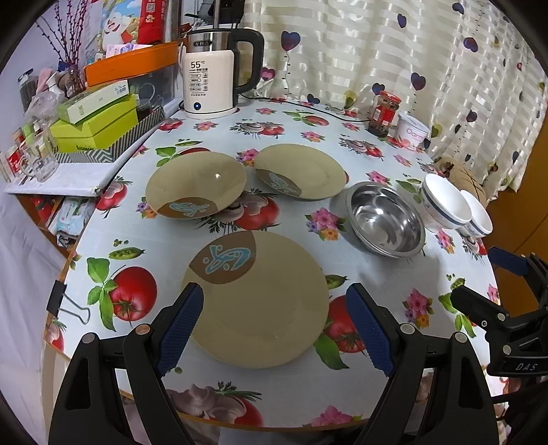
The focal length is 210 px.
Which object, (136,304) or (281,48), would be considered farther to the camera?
(281,48)

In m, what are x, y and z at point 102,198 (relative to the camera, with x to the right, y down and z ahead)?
(-0.277, -0.051, 0.259)

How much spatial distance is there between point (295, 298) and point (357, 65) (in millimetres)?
673

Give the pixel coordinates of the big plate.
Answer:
[257,301]

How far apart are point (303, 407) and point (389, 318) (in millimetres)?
142

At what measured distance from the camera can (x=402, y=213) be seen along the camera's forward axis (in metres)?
0.278

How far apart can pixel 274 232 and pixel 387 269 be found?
0.157 metres

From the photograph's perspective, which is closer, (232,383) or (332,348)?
(232,383)

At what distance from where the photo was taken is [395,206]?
284mm

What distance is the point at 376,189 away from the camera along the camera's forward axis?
28.5 centimetres

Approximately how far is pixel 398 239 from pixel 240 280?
229mm

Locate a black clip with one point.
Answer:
[58,298]

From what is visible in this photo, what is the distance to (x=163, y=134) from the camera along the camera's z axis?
392mm

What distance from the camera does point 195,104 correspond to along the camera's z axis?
1.376 feet

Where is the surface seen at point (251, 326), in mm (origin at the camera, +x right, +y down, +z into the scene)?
(-20, 93, 187)

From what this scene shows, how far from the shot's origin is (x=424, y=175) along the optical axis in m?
0.423

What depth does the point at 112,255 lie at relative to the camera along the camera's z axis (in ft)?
0.697

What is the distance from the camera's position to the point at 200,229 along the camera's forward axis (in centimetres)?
25.3

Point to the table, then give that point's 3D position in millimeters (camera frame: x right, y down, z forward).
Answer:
(377,274), at (132, 56, 238)

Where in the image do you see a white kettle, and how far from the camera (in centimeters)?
[209,82], 37.9 centimeters

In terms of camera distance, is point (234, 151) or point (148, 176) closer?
point (148, 176)
